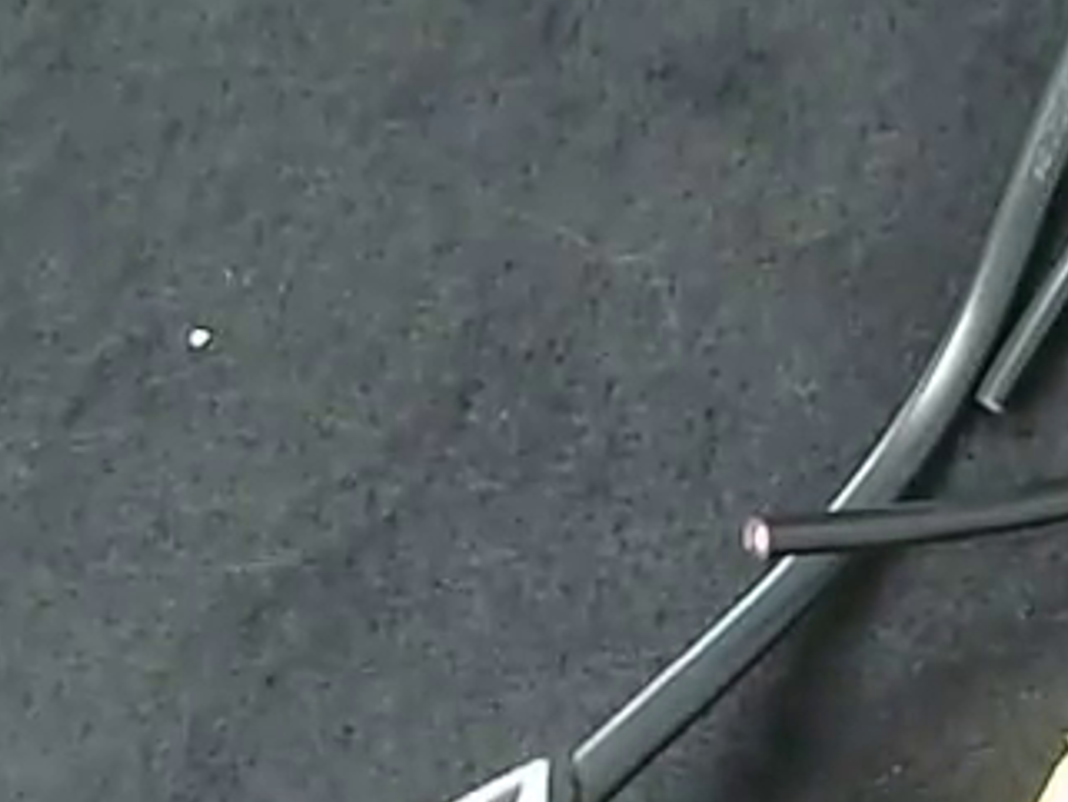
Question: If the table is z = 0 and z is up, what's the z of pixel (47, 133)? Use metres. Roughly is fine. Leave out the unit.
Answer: 0.00

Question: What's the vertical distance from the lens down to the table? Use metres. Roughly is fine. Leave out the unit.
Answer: 0.14

